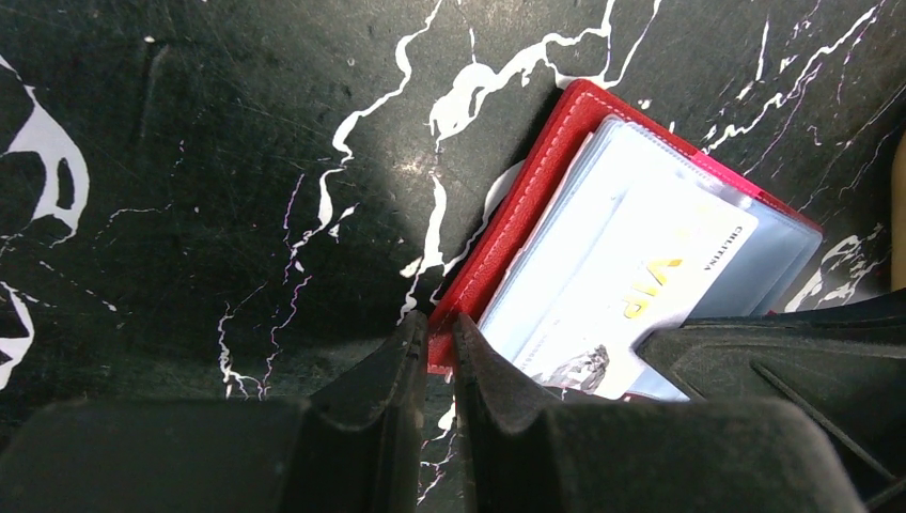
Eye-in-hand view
As pictured, is the red cover at column 587, row 104 to the left or the right of the gripper fingers?
[A] left
[B] right
B
State whether the white credit card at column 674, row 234 appears to the right or left of the fingertips in the image.
[A] right
[B] left
A
Moving the gripper 40 millimetres ahead, are its fingertips carried past the red cover at column 587, row 104?
[A] No
[B] Yes
B
If the gripper travels 9 millimetres the way it's pointing, do its fingertips pass the point level with the white credit card?
[A] No
[B] Yes
A
The white credit card is the goal: which vertical direction on screen gets the red cover at column 587, row 104 there?
[A] down
[B] up
A
